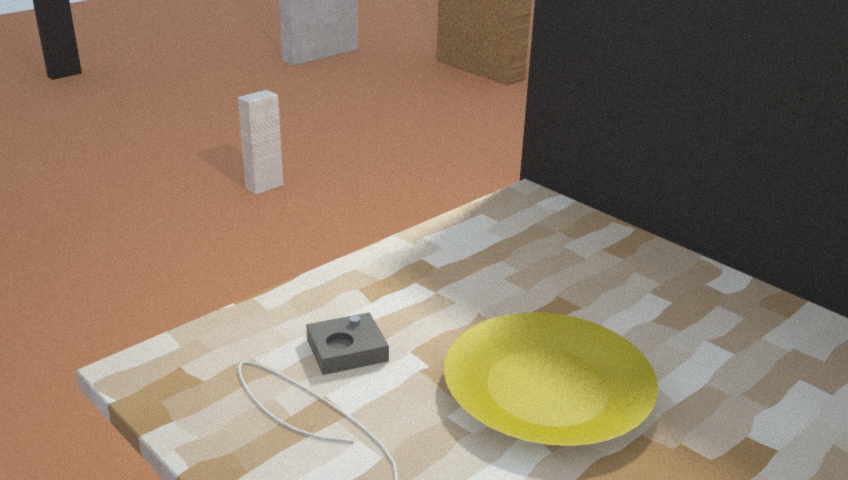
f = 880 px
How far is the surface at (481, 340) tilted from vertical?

Around 65 deg

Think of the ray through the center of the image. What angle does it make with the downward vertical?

Around 61 deg

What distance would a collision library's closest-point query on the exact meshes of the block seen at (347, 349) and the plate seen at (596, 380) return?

Around 7 centimeters

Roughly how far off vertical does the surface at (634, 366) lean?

Around 66 deg

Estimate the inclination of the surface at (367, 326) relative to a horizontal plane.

Around 0 deg

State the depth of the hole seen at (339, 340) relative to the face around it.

Around 1 centimeter

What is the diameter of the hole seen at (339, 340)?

Around 3 centimeters

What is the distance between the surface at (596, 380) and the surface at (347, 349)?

Around 29 centimeters

